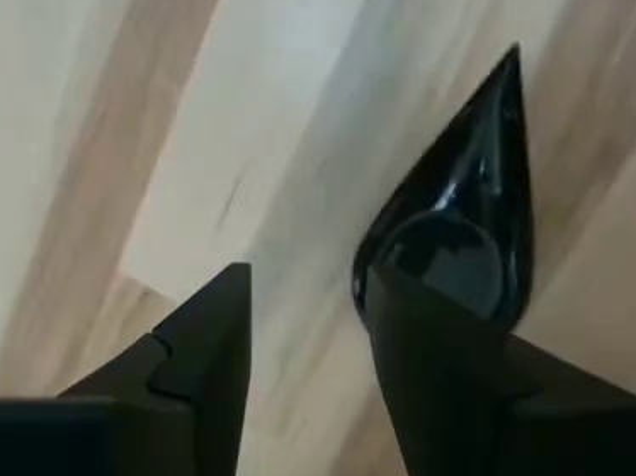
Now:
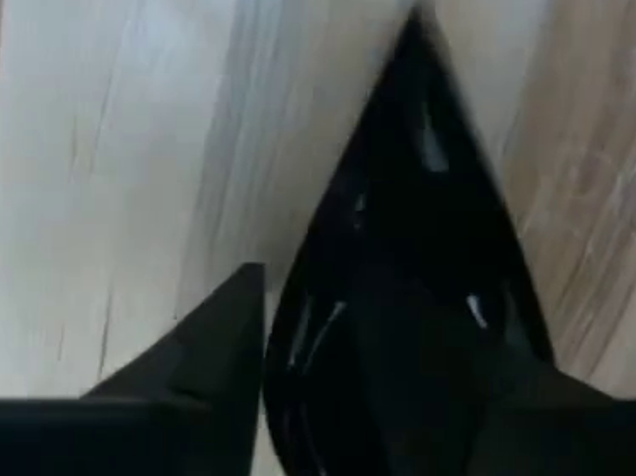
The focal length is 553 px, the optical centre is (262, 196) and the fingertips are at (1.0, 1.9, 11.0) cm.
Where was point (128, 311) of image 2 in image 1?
[242, 201]
